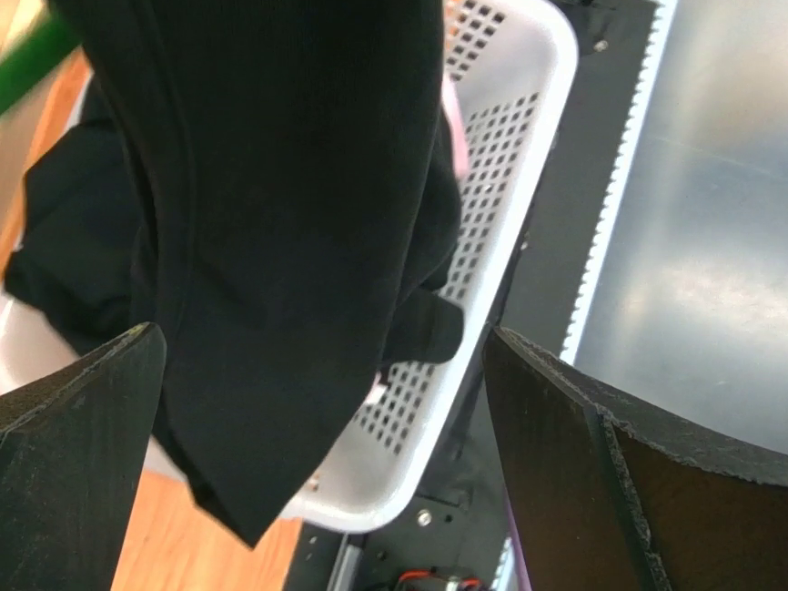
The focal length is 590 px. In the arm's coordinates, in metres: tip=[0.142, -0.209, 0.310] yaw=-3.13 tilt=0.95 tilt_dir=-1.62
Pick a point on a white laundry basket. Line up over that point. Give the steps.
White laundry basket: pixel (510, 56)
Spot straight below the gripper: (295, 321)
Gap right in the picture ≈ 0.142 m
Gap up in the picture ≈ 0.180 m
Picture right, in the arm's axes = (cos(yaw), sin(yaw)) = (cos(-3.13), sin(-3.13)) = (-1.000, -0.012)
Picture up, in the arm's axes = (-sin(yaw), cos(yaw)) = (0.012, -1.000)
Move = gap right × picture right + gap up × picture up = 0.142 × (-1.000, -0.012) + 0.180 × (0.012, -1.000) = (-0.140, -0.182) m
New position = tip + move = (0.142, -0.209) + (-0.140, -0.182) = (0.002, -0.391) m
Distance to move = √((-0.140)² + (-0.182)²) = 0.230 m
Lined up to begin with (within 0.02 m)? 0.230 ≥ 0.02, so no
